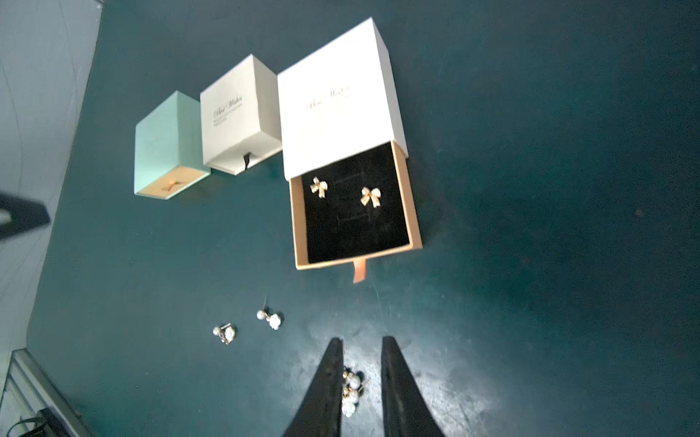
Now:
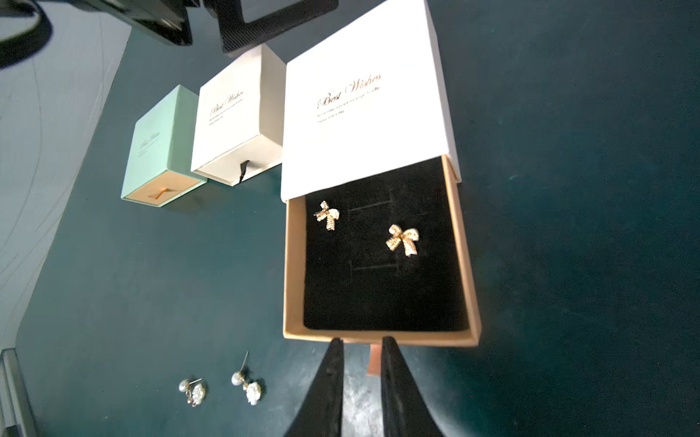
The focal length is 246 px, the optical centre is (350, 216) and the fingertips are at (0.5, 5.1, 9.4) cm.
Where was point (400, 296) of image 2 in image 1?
[371, 233]
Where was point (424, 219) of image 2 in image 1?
[383, 183]
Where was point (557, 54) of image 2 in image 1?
[466, 67]
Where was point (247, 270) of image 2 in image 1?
[256, 238]
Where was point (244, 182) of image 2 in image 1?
[248, 169]
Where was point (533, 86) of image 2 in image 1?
[451, 89]
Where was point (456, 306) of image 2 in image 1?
[404, 232]
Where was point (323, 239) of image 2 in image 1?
[318, 204]
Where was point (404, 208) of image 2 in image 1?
[370, 177]
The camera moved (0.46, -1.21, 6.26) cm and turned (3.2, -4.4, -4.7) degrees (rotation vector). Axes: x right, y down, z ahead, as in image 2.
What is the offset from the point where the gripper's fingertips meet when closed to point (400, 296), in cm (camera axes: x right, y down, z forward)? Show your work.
In image 1: (371, 233)
Lens distortion: small
Without the rotation = (371, 233) rotated by (-3.2, 4.4, 4.7) degrees = (388, 250)
Parallax in y = 250 - 296 = -46 px
Pixels from centre = 250 - 216 = 34 px
Depth = (focal length * move down - pixels from centre * move ahead) / parallax = (246 * (-1.21) - 34 * 6.26) / (-46) = (-297.66 - 212.84) / (-46) = -510.5 / (-46) = 11.1 cm
Right of the camera: about 2.3 cm
Down from the camera: about 3.4 cm
From the fingertips = (right, down, depth) - fingertips = (2.3, 3.4, 11.1) - (0.5, 5.1, 9.4) = (1.8, -1.7, 1.7) cm
If I closed now, would that point be between the fingertips? no
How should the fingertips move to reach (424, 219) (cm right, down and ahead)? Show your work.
In image 1: (383, 183)
Lens distortion: small
Without the rotation = (383, 183) rotated by (-3.2, 4.4, 4.7) degrees = (404, 200)
Parallax in x = 404 - 424 = -20 px
Pixels from centre = 404 - 350 = 54 px
Depth = (focal length * move right - pixels from centre * move ahead) / parallax = (246 * 0.46 - 54 * 6.26) / (-20) = (113.16 - 338.04) / (-20) = -224.88 / (-20) = 11.2 cm
Right of the camera = (x - centre x) * depth / focal length = (424 - 350) * 11.2 / 246 = 3.4 cm
Down from the camera = (y - centre y) * depth / focal length = (219 - 216) * 11.2 / 246 = 0.1 cm
From the fingertips = (right, down, depth) - fingertips = (3.4, 0.1, 11.2) - (0.5, 5.1, 9.4) = (2.9, -5.0, 1.8) cm
If I closed now, would that point be between the fingertips? no
